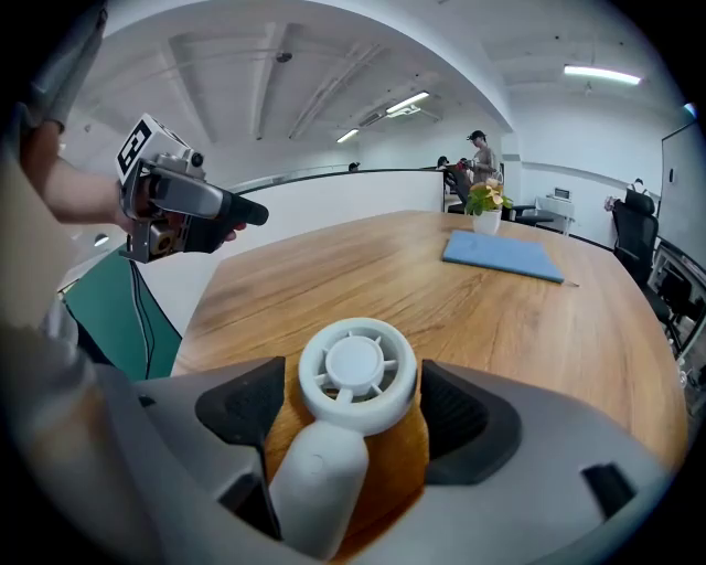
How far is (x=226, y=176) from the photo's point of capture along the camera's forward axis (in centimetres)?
404.0

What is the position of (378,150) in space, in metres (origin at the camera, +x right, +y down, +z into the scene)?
(0.844, -4.315, 4.747)

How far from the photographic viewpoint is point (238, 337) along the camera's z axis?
0.18 m

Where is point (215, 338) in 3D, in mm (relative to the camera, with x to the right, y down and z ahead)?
(-181, 77, 176)

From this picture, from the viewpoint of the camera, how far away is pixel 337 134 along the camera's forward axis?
493.5 cm

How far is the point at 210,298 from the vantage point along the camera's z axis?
0.913 ft

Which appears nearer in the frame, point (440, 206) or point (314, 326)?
point (314, 326)

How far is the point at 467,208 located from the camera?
0.37 meters

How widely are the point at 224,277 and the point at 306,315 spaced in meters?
0.33

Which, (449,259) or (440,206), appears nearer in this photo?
(449,259)

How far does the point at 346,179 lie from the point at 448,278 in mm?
686

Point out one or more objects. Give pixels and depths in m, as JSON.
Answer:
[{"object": "potted plant", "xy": [485, 203], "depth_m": 0.326}]

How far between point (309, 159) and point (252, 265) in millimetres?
6334

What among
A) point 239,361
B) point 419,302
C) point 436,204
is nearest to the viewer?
point 239,361

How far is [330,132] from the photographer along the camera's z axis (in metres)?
4.85

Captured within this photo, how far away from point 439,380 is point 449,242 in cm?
33.3

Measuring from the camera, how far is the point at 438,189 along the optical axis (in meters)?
1.07

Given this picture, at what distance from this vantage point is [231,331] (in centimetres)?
18.6
